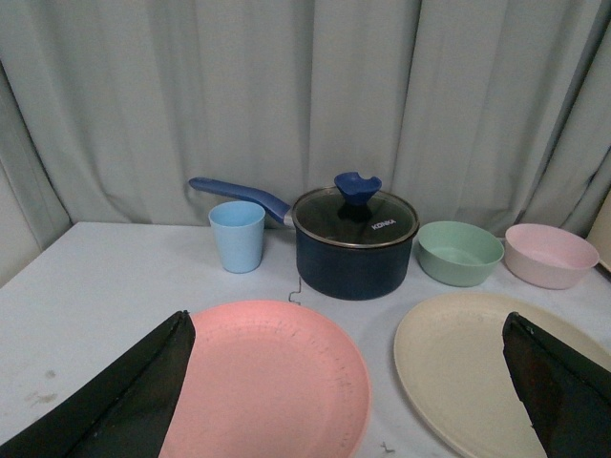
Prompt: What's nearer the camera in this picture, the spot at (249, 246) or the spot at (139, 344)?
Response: spot at (139, 344)

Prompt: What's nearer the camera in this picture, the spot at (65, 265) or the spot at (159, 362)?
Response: spot at (159, 362)

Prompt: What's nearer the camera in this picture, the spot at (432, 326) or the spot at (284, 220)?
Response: spot at (432, 326)

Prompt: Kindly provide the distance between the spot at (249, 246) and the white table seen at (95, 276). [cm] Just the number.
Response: 22.5

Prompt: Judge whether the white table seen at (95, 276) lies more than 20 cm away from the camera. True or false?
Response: true

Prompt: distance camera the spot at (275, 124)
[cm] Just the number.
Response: 53.2

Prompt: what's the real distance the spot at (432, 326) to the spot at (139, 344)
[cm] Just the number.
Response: 41.3

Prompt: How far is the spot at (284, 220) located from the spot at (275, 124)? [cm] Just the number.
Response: 13.5

